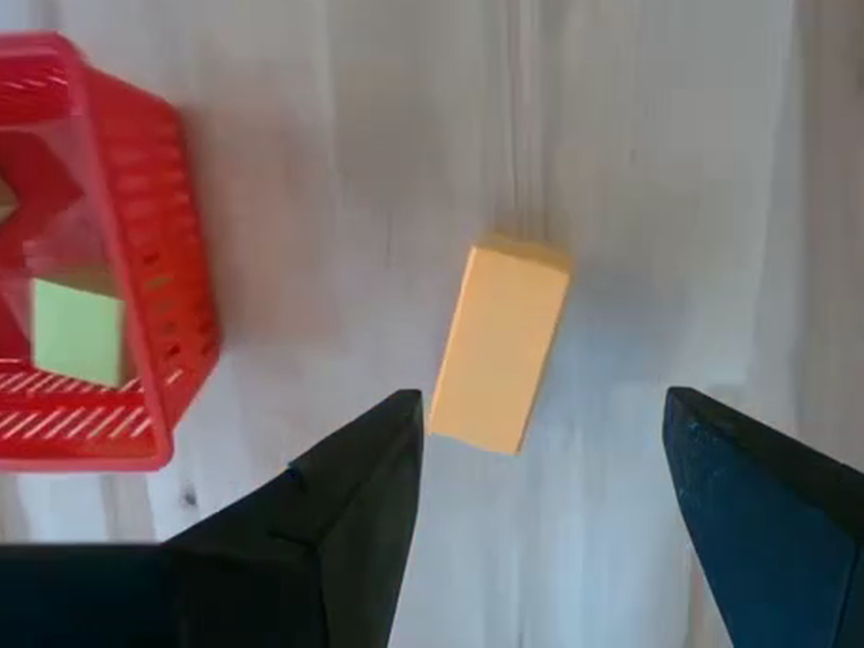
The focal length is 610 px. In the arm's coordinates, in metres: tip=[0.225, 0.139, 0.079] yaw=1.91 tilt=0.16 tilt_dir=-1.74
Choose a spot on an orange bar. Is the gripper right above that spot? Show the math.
Orange bar: pixel (500, 346)
Where the gripper would land: (565, 317)
Offset right in the picture ~ -0.018 m
Offset up in the picture ~ -0.009 m
Picture right, in the arm's axes = (cos(yaw), sin(yaw)) = (cos(1.91), sin(1.91)) = (-0.333, 0.943)
Picture up, in the arm's axes = (-sin(yaw), cos(yaw)) = (-0.943, -0.333)
Move = offset right * picture right + offset up * picture up = -0.018 * (-0.333, 0.943) + (-0.009) * (-0.943, -0.333) = (0.014, -0.014) m
New position = tip + move = (0.225, 0.139) + (0.014, -0.014) = (0.239, 0.125) m
Distance to move = sqrt(0.014**2 + (-0.014)**2) = 0.01980 m
Lined up (within 0.02 m)? 0.01980 < 0.02, so yes
